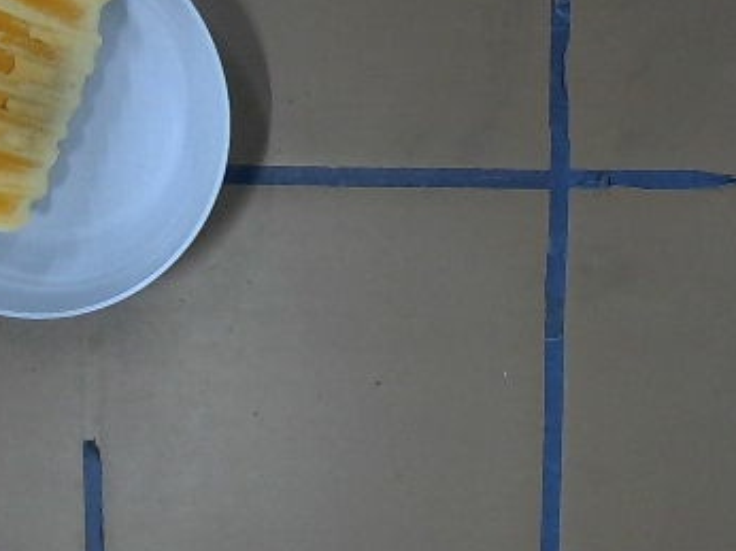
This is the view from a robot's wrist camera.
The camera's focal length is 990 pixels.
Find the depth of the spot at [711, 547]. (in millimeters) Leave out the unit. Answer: 520
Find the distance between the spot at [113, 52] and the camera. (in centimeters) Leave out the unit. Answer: 52.6
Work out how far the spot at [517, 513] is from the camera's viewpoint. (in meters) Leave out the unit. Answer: 0.531
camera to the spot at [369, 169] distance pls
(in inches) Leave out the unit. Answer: 20.5
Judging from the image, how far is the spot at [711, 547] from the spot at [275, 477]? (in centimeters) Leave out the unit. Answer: 23.8
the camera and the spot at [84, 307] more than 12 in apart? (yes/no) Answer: Yes.
